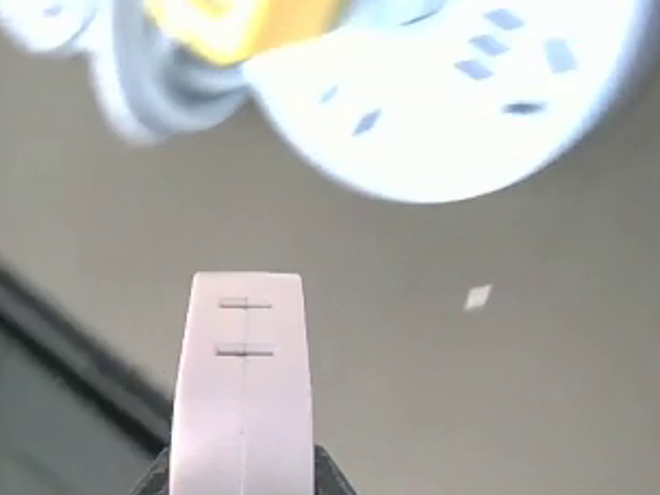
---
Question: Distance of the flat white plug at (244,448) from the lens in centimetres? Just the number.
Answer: 9.5

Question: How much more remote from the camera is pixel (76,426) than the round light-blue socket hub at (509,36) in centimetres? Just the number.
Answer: 19.0

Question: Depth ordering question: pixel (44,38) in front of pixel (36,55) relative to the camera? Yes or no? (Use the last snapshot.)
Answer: Yes.

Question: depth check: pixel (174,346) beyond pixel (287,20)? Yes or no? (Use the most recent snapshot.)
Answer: Yes.

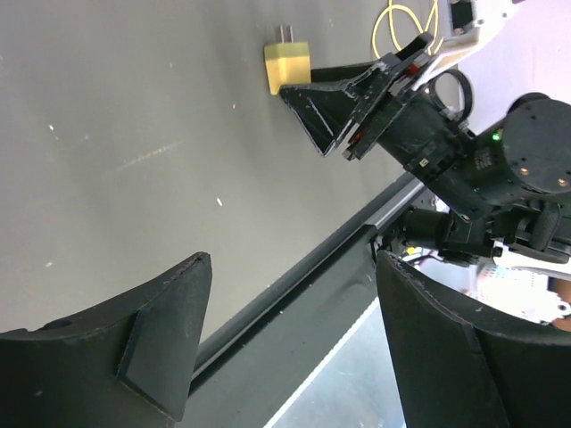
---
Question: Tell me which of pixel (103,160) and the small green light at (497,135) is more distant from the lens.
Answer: pixel (103,160)

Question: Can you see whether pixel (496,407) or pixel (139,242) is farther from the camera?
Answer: pixel (139,242)

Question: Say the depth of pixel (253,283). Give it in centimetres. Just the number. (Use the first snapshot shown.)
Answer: 12.4

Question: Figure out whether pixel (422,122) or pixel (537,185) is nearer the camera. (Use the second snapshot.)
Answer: pixel (537,185)

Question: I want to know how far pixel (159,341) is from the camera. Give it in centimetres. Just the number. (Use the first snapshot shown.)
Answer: 33.4

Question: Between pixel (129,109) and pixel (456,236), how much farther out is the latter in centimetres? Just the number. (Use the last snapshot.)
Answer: 22.2

